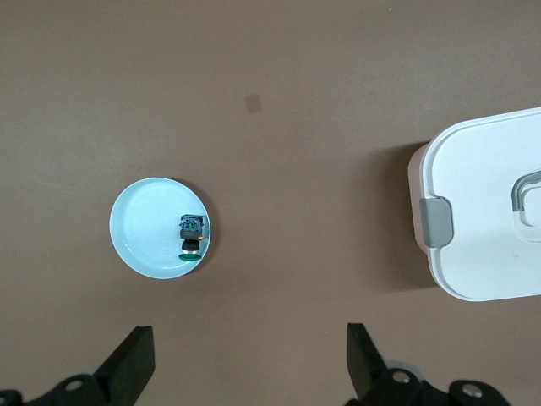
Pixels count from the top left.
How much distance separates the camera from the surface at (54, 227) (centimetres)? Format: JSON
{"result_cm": 61.4}
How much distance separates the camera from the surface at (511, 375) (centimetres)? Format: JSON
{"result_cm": 59.8}
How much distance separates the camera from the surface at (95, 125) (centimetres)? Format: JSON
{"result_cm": 58.1}
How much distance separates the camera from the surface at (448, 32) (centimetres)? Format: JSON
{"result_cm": 52.3}
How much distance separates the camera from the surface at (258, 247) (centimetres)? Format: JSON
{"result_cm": 59.5}
